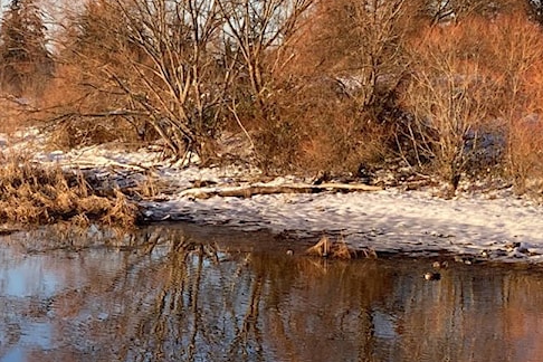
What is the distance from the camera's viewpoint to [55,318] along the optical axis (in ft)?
34.2

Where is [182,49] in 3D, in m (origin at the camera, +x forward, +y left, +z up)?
(27.65, 2.77, 4.10)

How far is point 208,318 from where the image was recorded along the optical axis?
10711mm

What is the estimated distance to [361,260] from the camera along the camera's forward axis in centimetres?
1448

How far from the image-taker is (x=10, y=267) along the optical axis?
529 inches

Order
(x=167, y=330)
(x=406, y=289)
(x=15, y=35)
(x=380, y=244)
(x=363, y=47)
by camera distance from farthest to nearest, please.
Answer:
(x=15, y=35) > (x=363, y=47) > (x=380, y=244) > (x=406, y=289) > (x=167, y=330)

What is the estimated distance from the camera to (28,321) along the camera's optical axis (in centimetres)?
1030

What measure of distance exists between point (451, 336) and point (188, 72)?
1874 centimetres

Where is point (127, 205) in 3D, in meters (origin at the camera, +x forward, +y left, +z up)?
(18.83, 3.06, -0.51)

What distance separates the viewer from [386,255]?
49.1ft

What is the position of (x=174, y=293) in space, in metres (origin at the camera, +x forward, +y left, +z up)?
(12.12, 1.32, -1.53)

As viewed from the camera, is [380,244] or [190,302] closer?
[190,302]

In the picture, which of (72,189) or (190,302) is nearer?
(190,302)

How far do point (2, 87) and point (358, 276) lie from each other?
19.7m

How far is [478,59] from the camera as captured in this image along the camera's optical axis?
68.9 feet

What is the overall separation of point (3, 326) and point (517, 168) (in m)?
13.3

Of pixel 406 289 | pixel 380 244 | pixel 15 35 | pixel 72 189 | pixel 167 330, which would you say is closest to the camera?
pixel 167 330

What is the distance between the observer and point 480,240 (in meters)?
16.0

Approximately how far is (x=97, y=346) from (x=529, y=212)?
11610 mm

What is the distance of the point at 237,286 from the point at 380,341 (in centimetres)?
316

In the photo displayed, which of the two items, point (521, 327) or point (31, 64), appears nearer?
point (521, 327)

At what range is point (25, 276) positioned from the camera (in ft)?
42.1

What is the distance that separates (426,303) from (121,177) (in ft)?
49.1
